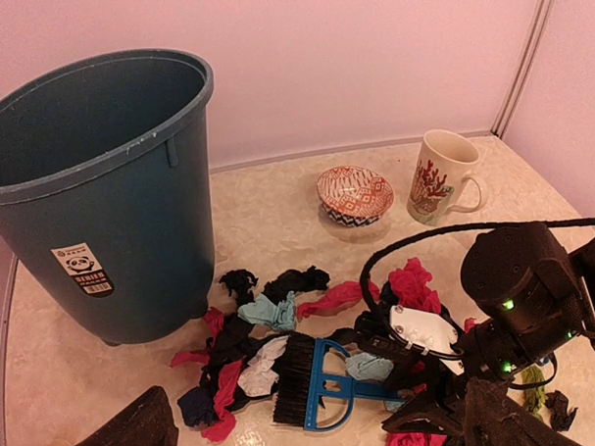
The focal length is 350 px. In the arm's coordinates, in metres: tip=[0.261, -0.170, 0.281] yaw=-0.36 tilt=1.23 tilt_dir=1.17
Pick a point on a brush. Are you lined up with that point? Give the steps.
Brush: at (301, 391)
Where the gripper would land if lowered straight down: below the image
Gap right in the image ≈ 0.011 m
Gap up in the image ≈ 0.089 m
Image right, in the arm's axes = (cos(yaw), sin(yaw)) = (cos(-0.36), sin(-0.36)) = (0.936, -0.352)
Image up, in the arm's axes = (-sin(yaw), cos(yaw)) = (0.352, 0.936)
Move = gap right × image right + gap up × image up = 0.011 × (0.936, -0.352) + 0.089 × (0.352, 0.936) = (0.042, 0.079) m
Target = tip + move = (0.261, -0.170) + (0.042, 0.079) = (0.303, -0.091) m
Length of the move = √(0.042² + 0.079²) = 0.089 m
Lined up (within 0.02 m)? 0.089 ≥ 0.02, so no
